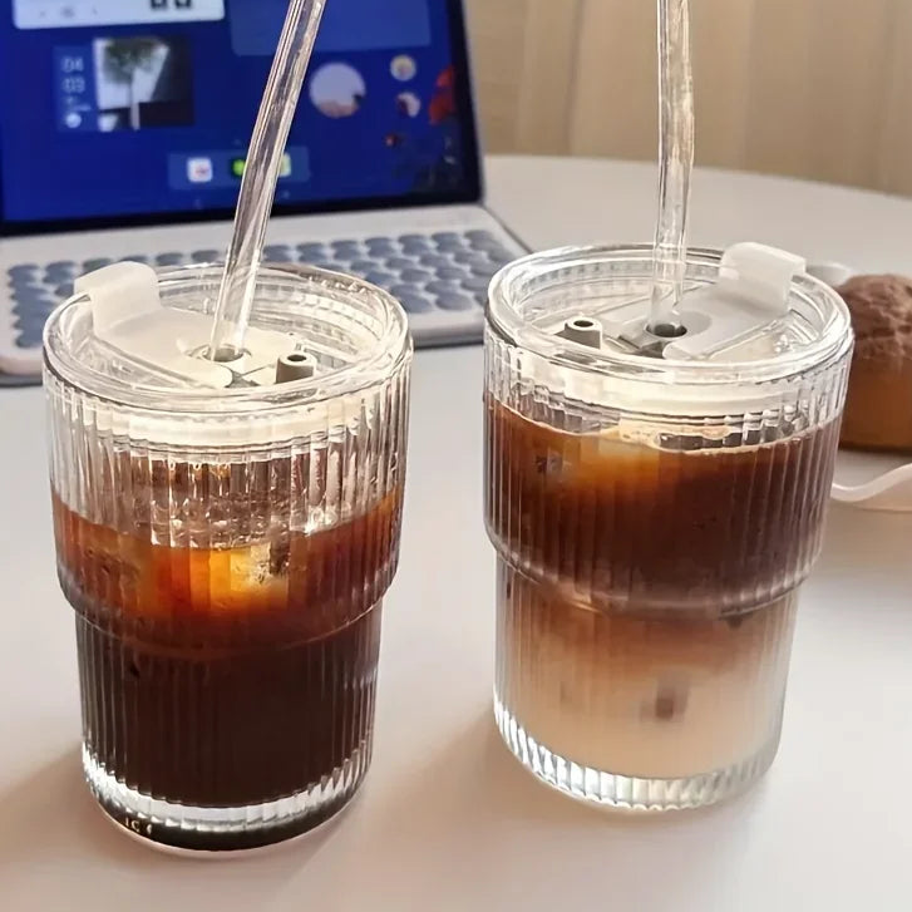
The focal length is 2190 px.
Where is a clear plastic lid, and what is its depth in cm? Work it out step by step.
Pixel: (238, 395)
Edge pixels: (45, 350), (409, 348)
Size in the image = √((409 - 45)² + (350 - 348)²) = 364 px
Physical size ≈ 8.7 cm
Depth = focal length × physical size / size in the image = 2190 × 8.7 / 364 = 52.3 cm
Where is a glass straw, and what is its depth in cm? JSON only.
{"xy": [266, 163], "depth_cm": 51.9}
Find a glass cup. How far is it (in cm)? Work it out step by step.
Pixel: (230, 563)
Edge pixels: (210, 849), (260, 272)
Size in the image = √((260 - 210)² + (849 - 272)²) = 579 px
Physical size ≈ 13.6 cm
Depth = focal length × physical size / size in the image = 2190 × 13.6 / 579 = 51.4 cm
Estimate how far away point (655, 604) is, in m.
0.53
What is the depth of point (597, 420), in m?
0.51
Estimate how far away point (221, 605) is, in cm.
50.3
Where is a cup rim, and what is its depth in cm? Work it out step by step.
Pixel: (241, 397)
Edge pixels: (48, 374), (409, 339)
Size in the image = √((409 - 48)² + (374 - 339)²) = 363 px
Physical size ≈ 8.3 cm
Depth = focal length × physical size / size in the image = 2190 × 8.3 / 363 = 50.1 cm
